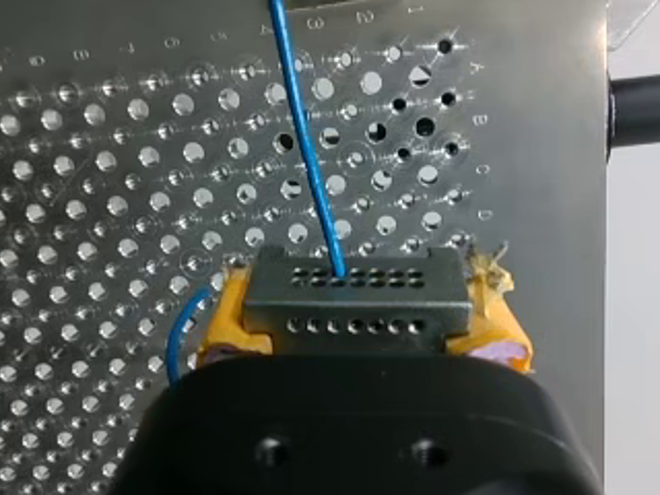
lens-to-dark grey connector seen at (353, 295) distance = 11.8 centimetres
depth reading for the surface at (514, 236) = 26.8 centimetres
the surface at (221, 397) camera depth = 8.3 centimetres
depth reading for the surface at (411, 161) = 26.3 centimetres
